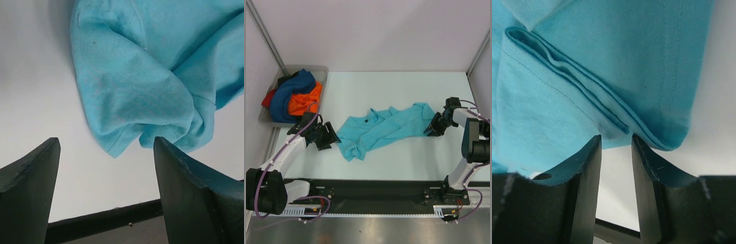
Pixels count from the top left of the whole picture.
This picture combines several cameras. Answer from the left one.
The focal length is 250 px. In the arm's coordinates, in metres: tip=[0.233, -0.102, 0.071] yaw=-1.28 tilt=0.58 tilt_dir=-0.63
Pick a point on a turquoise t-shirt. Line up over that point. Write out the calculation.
Turquoise t-shirt: pixel (157, 53)
Spot straight below the gripper: (68, 95)
Error right in the image ≈ 0.082 m
Error up in the image ≈ 0.022 m
Image right, in the arm's axes = (cos(yaw), sin(yaw)) = (cos(-1.28), sin(-1.28)) = (0.287, -0.958)
Image up, in the arm's axes = (-sin(yaw), cos(yaw)) = (0.958, 0.287)
Move = error right × image right + error up × image up = 0.082 × (0.287, -0.958) + 0.022 × (0.958, 0.287) = (0.045, -0.072) m
New position = tip + move = (0.233, -0.102) + (0.045, -0.072) = (0.278, -0.174) m
Length of the move = √(0.045² + (-0.072)²) = 0.085 m
Already lined up (within 0.02 m)? 0.085 ≥ 0.02, so no
